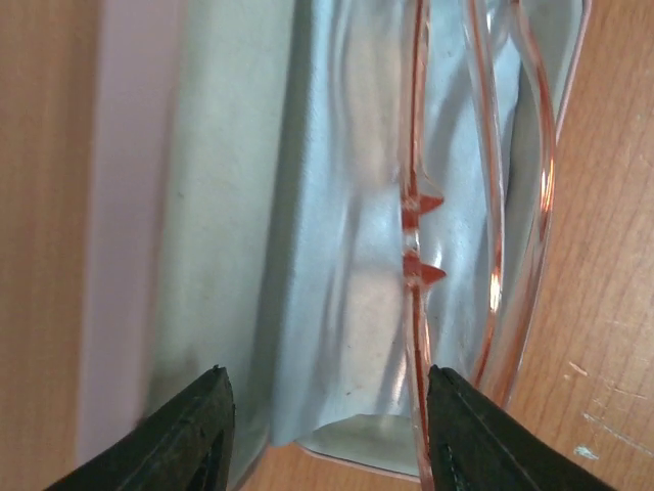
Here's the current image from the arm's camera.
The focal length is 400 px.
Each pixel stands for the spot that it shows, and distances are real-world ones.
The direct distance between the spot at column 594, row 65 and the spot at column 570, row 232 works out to 5 centimetres.
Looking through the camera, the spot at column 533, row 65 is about 12 centimetres away.
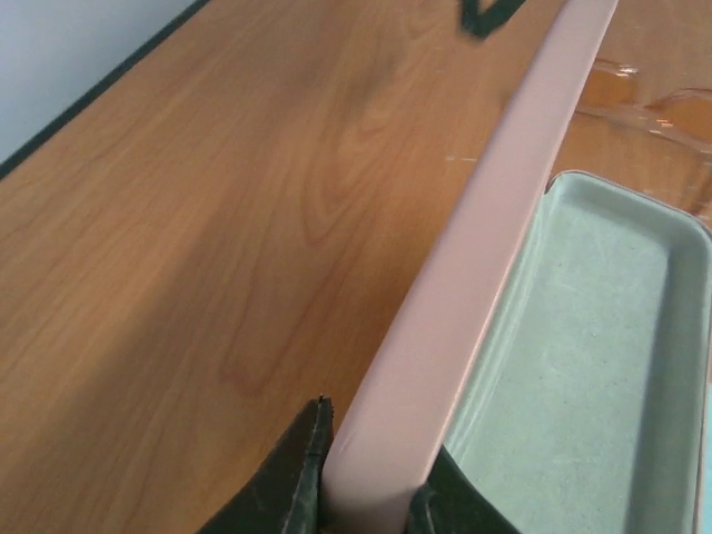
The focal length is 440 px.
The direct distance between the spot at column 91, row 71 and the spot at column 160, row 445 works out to 31 centimetres.
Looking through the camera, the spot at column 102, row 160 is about 28 centimetres away.
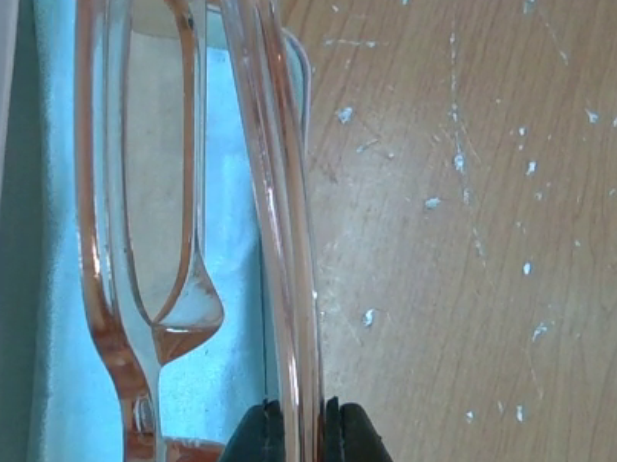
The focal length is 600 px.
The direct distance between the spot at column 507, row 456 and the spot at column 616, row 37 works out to 19 centimetres.
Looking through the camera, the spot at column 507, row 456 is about 23 centimetres away.
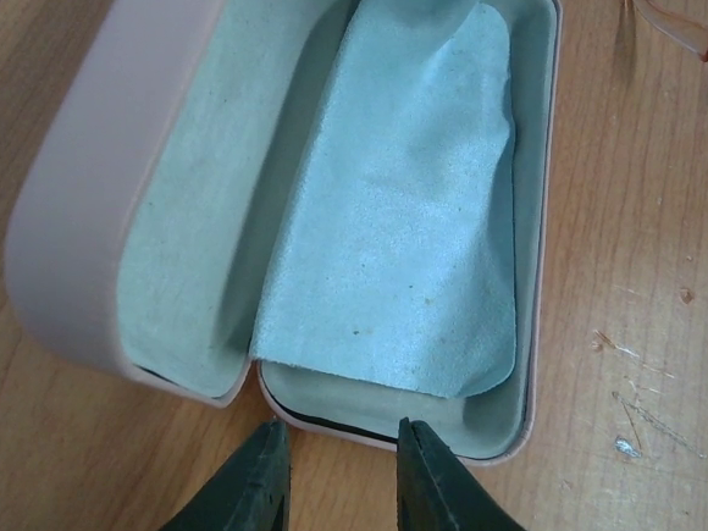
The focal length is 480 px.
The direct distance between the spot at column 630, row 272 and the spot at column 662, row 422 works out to 5 centimetres.
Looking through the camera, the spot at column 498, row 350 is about 13 centimetres away.
